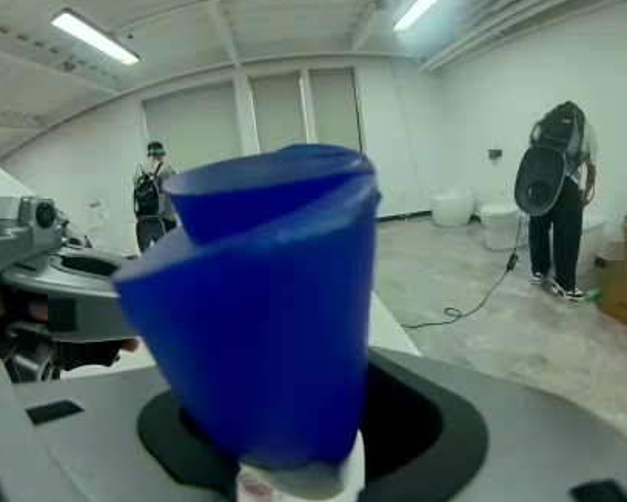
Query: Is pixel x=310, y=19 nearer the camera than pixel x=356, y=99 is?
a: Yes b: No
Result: a
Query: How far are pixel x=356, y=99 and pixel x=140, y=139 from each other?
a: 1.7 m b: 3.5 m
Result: b
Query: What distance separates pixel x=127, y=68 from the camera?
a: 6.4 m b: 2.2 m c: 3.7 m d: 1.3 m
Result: b
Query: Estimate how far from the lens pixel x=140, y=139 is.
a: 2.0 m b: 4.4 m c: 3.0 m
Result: c
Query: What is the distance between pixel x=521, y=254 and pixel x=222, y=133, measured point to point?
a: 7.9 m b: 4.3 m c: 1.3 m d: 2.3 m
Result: b
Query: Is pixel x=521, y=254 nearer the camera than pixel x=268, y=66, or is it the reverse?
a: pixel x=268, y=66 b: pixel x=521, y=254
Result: b
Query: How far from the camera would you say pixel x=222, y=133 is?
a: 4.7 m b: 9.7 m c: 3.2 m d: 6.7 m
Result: c
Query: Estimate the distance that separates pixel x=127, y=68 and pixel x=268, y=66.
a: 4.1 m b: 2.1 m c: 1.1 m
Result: b
